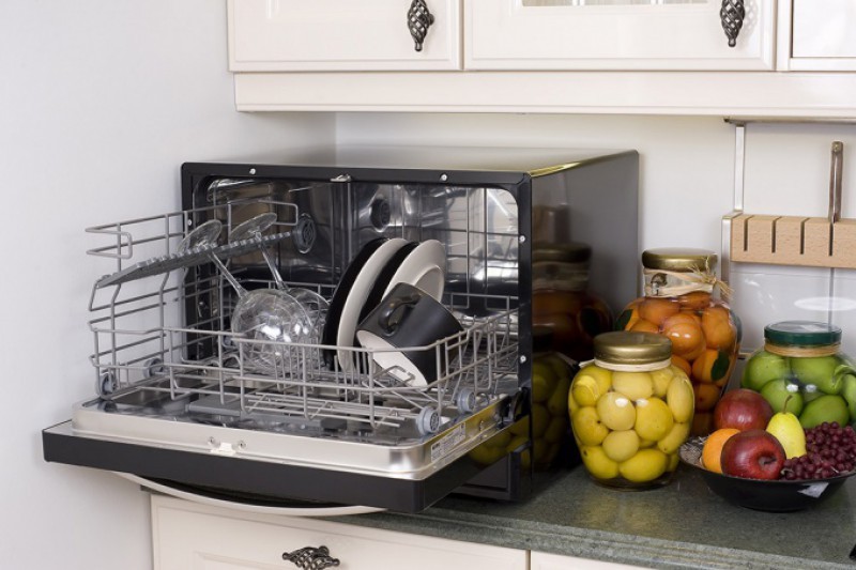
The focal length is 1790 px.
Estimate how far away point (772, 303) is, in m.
2.76
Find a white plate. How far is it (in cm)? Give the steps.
Pixel: (361, 298)
Opposite edges: (339, 367), (394, 237)
Size in pixels = sqrt((394 - 339)^2 + (367 - 237)^2) = 141 px
Real size ≈ 18.8 cm
Depth = focal length * real size / size in pixels = 1790 * 18.8 / 141 = 238.7 cm
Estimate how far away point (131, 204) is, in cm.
250.7
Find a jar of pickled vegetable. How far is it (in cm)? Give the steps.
Pixel: (688, 323)
Opposite edges: (665, 248), (712, 430)
Size in pixels = sqrt((712 - 665)^2 + (430 - 248)^2) = 188 px
Real size ≈ 27.3 cm
Depth = focal length * real size / size in pixels = 1790 * 27.3 / 188 = 259.9 cm
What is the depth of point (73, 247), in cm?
239.5
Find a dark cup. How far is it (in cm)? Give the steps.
Pixel: (410, 333)
Opposite edges: (381, 301), (444, 373)
Size in pixels = sqrt((444 - 381)^2 + (373 - 301)^2) = 96 px
Real size ≈ 12.2 cm
Depth = focal length * real size / size in pixels = 1790 * 12.2 / 96 = 227.5 cm
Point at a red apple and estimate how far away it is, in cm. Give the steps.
Pixel: (752, 456)
Opposite edges: (721, 455), (784, 457)
Size in pixels = sqrt((784 - 721)^2 + (457 - 455)^2) = 63 px
Real size ≈ 8.3 cm
Depth = focal length * real size / size in pixels = 1790 * 8.3 / 63 = 235.8 cm
